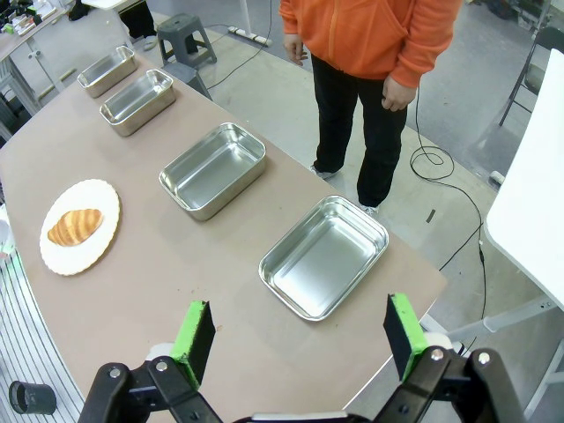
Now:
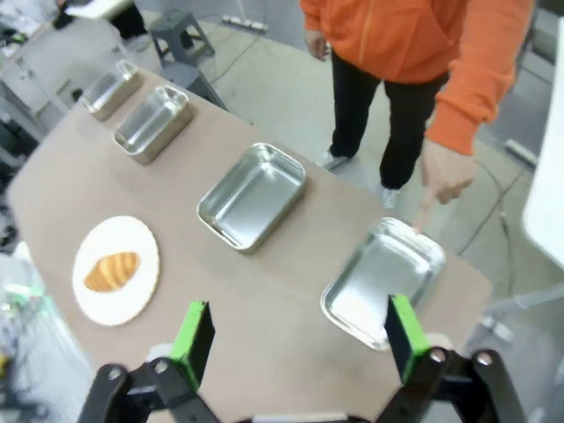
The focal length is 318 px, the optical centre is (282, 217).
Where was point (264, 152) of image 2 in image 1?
[232, 132]
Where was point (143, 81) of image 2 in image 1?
[137, 67]
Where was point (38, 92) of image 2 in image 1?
[44, 76]
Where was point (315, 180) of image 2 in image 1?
[277, 162]
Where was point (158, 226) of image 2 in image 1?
[124, 191]
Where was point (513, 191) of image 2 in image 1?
hidden
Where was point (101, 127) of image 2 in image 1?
[93, 103]
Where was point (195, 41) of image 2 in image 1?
[199, 48]
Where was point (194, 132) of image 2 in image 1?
[174, 113]
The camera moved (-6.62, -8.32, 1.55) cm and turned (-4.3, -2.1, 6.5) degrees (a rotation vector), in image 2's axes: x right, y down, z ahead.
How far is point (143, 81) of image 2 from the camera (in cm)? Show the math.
In image 1: (137, 67)
Lens distortion: too large to triangulate
Depth ~ 80.0 cm
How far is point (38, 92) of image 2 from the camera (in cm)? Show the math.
In image 1: (44, 76)
Lens distortion: too large to triangulate
Depth ~ 246.0 cm
